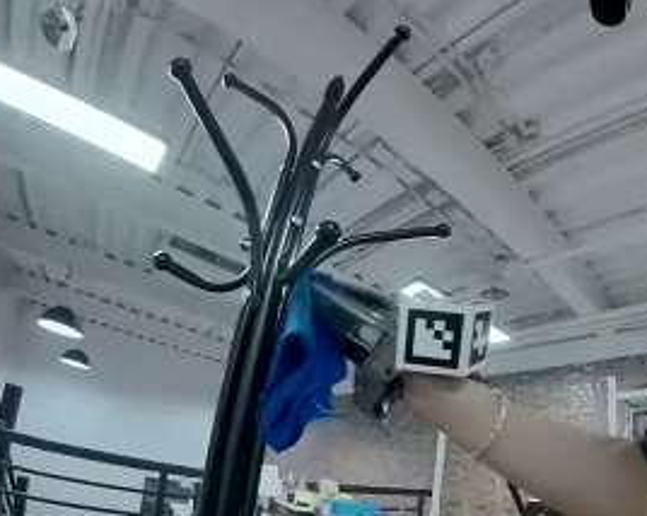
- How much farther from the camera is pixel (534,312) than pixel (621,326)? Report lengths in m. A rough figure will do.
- 0.9 meters
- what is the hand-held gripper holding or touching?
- a blue cloth
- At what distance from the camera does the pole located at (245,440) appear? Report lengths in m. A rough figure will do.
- 0.3 meters
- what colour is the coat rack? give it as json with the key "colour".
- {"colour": "black"}
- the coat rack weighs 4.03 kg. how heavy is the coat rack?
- 4.03 kg
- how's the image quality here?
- it's a bit soft and grainy, with a bright ceiling light on the left.
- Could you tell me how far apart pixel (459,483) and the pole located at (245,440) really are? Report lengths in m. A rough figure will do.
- 4.1 meters
